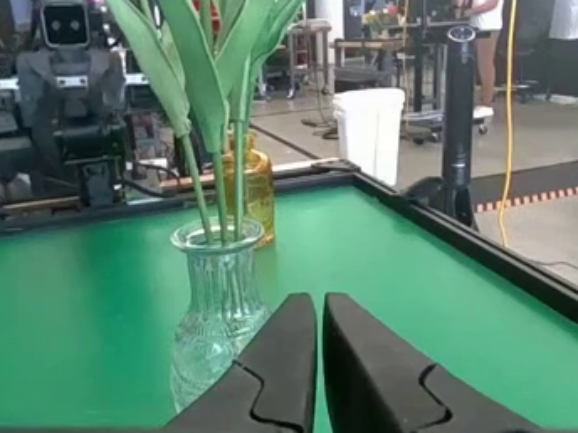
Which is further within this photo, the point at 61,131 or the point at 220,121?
the point at 61,131

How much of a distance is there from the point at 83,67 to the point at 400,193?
40.7 centimetres

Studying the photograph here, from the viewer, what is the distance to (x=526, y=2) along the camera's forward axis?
18.680 ft

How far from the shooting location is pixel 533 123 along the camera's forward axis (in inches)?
206.46

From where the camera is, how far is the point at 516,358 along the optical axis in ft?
1.309

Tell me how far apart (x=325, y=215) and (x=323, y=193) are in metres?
0.091

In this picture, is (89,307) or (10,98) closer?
(89,307)

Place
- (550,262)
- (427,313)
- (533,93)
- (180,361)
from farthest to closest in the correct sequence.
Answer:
1. (533,93)
2. (550,262)
3. (427,313)
4. (180,361)

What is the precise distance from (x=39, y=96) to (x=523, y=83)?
630.1cm

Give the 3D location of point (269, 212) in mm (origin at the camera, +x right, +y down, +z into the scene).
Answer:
(-22, -4, 615)

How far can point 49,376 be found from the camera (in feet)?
1.311

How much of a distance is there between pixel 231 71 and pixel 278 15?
0.098 ft

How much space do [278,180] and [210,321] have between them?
54.2 centimetres

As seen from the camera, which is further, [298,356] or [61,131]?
[61,131]

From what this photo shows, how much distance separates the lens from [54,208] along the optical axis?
73.9 cm

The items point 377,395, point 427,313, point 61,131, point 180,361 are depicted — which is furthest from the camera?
point 61,131

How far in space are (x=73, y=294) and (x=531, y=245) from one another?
8.592 feet

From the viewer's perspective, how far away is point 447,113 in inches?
108.33

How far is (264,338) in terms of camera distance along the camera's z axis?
0.083m

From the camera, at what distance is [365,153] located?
3.591m

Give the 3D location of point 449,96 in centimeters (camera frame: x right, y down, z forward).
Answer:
(78.8, -59.0, 272.5)

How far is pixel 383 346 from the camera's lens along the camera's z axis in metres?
0.080

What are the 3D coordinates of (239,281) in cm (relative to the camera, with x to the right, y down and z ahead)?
(-2.6, 3.4, 28.3)
